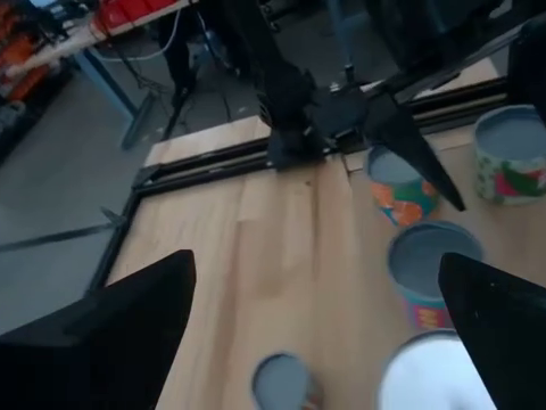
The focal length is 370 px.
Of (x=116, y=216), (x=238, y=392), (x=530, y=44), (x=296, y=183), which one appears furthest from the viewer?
(x=116, y=216)

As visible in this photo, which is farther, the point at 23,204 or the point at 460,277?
the point at 23,204

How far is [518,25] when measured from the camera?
214mm

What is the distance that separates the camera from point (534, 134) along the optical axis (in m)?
0.281

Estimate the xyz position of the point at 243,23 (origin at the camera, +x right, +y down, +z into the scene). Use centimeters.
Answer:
(-4.0, -24.9, 50.9)

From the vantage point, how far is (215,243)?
24.75 inches

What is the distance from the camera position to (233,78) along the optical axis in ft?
9.564

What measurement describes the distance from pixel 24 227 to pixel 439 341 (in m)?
3.088

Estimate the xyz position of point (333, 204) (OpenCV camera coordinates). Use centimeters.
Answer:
(9.7, -0.1, 58.1)

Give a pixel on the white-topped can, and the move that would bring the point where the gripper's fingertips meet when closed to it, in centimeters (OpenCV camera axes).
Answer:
(439, 370), offset (6.2, 5.8, 5.8)

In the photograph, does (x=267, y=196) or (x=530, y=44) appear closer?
(x=530, y=44)

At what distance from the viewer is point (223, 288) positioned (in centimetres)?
56.1

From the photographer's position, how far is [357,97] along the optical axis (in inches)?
8.72

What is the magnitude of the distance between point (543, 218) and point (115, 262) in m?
0.663

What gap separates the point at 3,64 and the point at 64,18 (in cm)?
211.0

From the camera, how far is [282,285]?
523 mm

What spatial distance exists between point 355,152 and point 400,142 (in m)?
0.416

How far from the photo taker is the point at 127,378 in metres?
0.071
